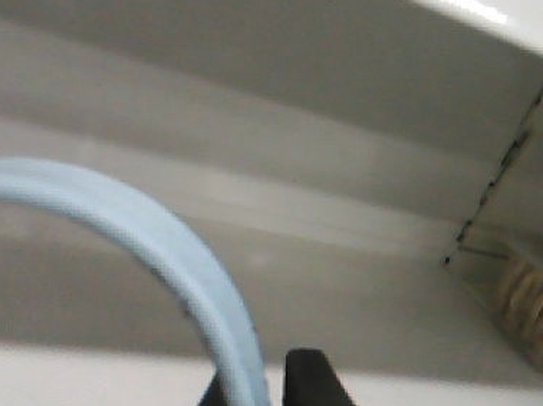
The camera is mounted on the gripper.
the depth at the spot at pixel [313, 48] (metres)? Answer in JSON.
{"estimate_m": 0.598}

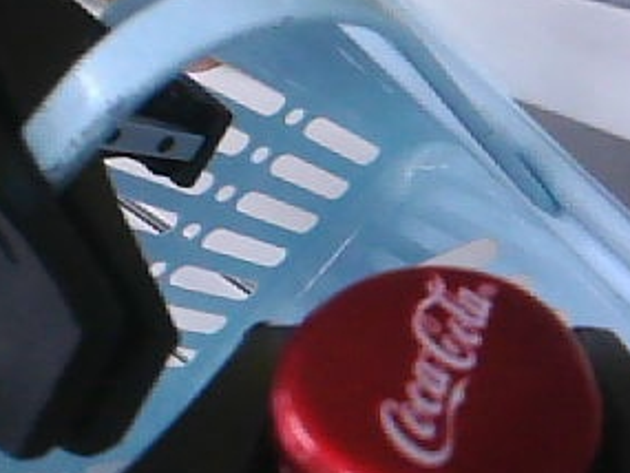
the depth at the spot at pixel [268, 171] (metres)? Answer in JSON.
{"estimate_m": 0.350}

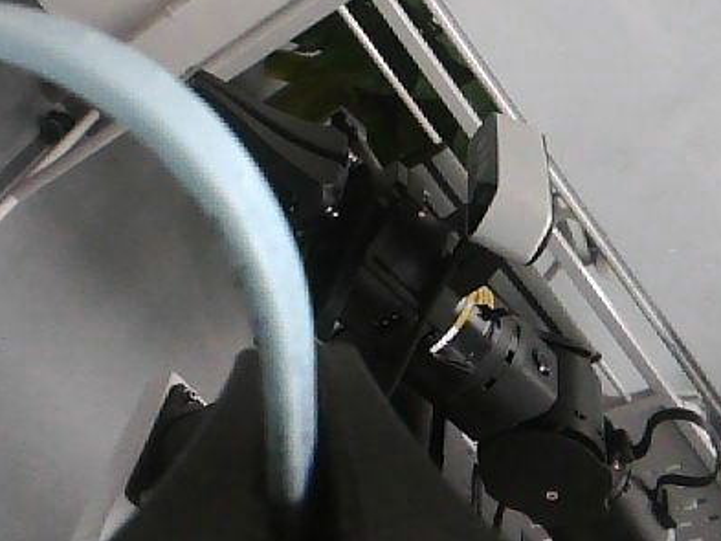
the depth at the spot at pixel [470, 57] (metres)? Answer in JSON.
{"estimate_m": 1.073}

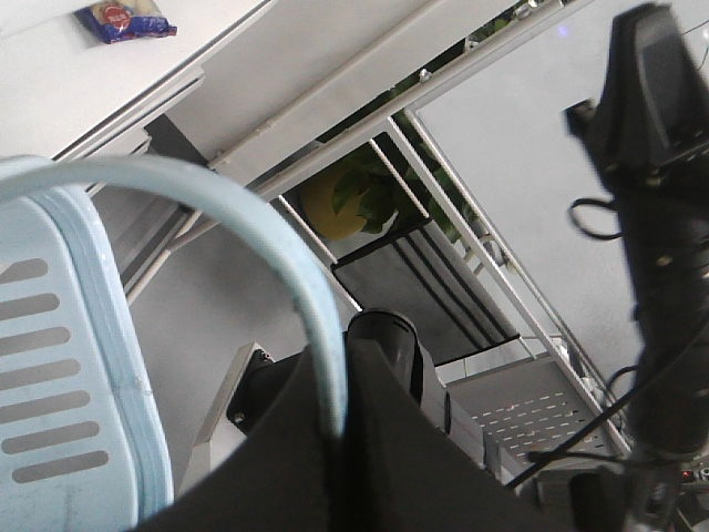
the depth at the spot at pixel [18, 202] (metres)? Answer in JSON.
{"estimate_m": 0.257}

